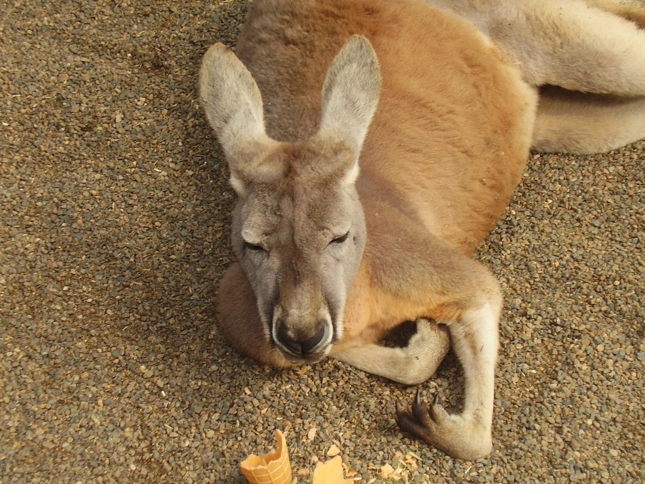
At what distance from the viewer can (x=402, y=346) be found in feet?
11.9

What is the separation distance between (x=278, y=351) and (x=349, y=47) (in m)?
1.39

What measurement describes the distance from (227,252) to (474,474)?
1.76m

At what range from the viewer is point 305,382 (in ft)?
11.4

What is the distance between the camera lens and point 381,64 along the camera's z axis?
391 centimetres

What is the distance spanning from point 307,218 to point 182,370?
3.69 ft

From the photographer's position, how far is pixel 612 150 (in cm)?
435

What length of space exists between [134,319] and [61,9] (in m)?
2.38

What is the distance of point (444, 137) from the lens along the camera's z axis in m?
3.96

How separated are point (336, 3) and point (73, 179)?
1.83 m

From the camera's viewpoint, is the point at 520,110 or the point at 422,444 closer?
the point at 422,444

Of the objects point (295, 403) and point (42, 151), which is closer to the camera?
point (295, 403)

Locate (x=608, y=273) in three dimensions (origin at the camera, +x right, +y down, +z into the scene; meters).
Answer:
(1.54, 0.17, 3.80)

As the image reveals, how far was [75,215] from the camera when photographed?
13.4ft

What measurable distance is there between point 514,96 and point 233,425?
2524mm

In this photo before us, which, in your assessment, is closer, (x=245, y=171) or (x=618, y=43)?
(x=245, y=171)

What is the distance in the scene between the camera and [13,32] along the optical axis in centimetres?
472

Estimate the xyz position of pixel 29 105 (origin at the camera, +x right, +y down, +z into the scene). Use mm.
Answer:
(-1794, -834, 4452)

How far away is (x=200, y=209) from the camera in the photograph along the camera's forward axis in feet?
13.5

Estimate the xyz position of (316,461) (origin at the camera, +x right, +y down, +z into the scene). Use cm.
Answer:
(-3, 98, 321)

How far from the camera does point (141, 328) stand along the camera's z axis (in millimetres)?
3685
